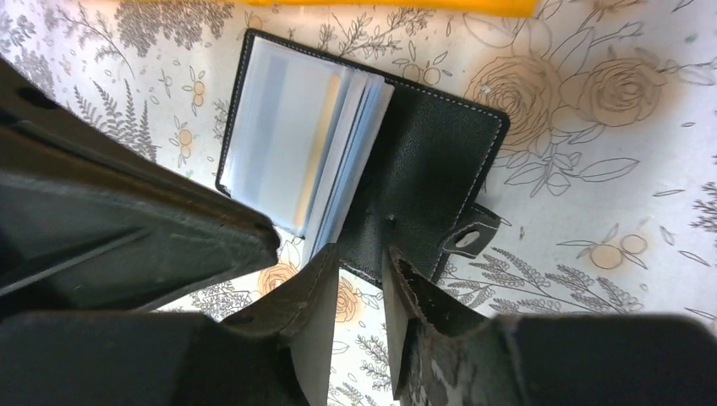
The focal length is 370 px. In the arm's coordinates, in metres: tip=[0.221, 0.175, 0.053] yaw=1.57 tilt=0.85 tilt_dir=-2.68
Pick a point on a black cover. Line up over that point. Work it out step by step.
Black cover: at (441, 133)
Spot straight below the gripper: (401, 231)
Error right in the image ≈ 0.020 m
Error up in the image ≈ 0.050 m
Image right, in the arm's axes = (cos(yaw), sin(yaw)) = (cos(1.57), sin(1.57)) = (0.001, 1.000)
Image up, in the arm's axes = (-sin(yaw), cos(yaw)) = (-1.000, 0.001)
Move = error right × image right + error up × image up = 0.020 × (0.001, 1.000) + 0.050 × (-1.000, 0.001) = (-0.050, 0.020) m
New position = tip + move = (0.221, 0.175) + (-0.050, 0.020) = (0.171, 0.195) m
Length of the move = √((-0.050)² + 0.020²) = 0.054 m
Lined up already (within 0.02 m)? 0.054 ≥ 0.02, so no
